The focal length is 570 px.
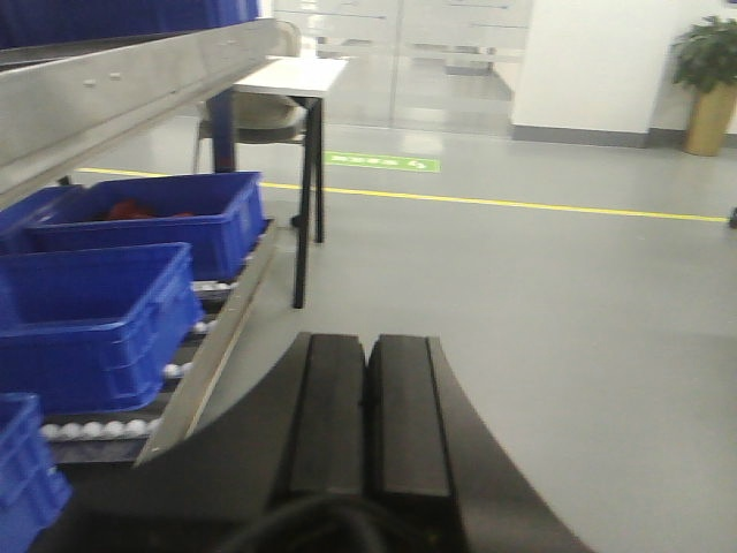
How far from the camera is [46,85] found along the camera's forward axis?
498 millimetres

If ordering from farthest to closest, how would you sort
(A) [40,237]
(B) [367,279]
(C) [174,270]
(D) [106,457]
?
1. (B) [367,279]
2. (A) [40,237]
3. (C) [174,270]
4. (D) [106,457]

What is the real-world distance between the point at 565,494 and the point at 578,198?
2.170 metres

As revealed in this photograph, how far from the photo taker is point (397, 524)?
80mm

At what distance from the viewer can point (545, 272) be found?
228.4cm

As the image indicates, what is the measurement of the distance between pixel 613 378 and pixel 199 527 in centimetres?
180.1

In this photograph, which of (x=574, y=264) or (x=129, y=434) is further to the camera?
(x=574, y=264)

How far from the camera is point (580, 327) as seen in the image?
1.908 meters

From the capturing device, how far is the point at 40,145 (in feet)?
1.634

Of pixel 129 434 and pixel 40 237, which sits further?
pixel 40 237

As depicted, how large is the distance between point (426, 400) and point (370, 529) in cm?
3.0

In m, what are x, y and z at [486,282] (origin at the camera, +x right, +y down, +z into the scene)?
(0.501, 0.122, 2.180)

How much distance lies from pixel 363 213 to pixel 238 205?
1459mm

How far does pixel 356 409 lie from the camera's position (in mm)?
102

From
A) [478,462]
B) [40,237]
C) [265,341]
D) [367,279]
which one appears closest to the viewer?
[478,462]

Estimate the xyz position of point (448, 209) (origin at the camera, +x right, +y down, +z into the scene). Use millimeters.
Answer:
(475, -214, 2907)

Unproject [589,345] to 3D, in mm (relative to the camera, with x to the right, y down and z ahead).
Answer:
(738, 298, 1813)

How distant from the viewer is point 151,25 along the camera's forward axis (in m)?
1.136

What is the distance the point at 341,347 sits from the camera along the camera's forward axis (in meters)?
0.123

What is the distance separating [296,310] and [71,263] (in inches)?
35.22

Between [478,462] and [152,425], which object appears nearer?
[478,462]

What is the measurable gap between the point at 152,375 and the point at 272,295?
3.502 ft

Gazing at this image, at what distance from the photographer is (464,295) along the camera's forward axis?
6.843 feet
